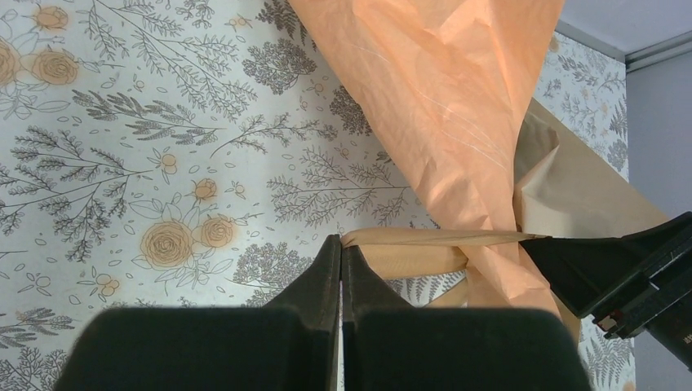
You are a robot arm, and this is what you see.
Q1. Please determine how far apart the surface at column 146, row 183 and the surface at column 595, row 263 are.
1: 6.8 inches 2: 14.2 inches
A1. 2

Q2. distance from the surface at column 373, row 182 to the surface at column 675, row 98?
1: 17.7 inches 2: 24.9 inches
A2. 2

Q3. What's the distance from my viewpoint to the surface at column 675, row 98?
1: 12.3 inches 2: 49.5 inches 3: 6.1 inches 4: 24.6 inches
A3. 4

